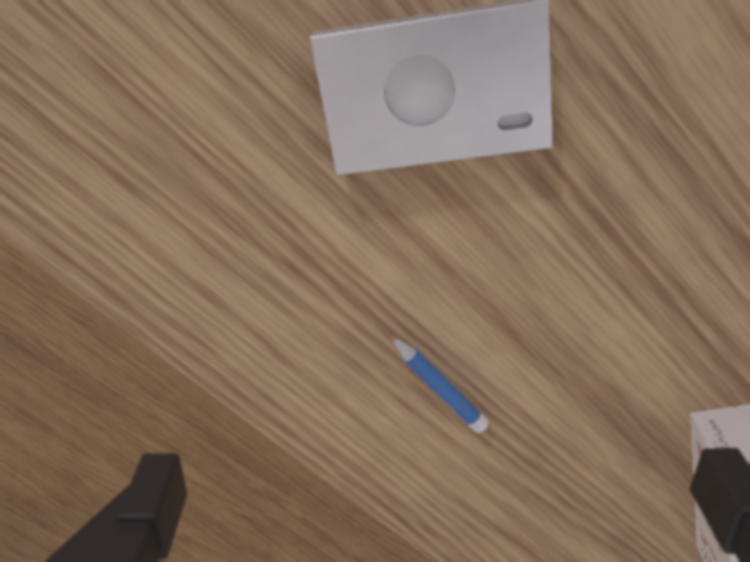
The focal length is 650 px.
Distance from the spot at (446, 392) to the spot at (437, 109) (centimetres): 20.1
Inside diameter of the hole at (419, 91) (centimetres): 3.8
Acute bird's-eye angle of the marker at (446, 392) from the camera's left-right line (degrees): 49
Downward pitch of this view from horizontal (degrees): 60
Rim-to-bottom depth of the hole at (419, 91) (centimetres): 0.9
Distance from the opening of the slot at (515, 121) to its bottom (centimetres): 0.8
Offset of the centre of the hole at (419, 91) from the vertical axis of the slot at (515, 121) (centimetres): 5.5
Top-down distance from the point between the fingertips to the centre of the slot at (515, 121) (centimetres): 5.0
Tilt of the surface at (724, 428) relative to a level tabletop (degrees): 90
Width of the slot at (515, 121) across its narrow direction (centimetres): 0.9
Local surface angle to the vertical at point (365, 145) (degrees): 90
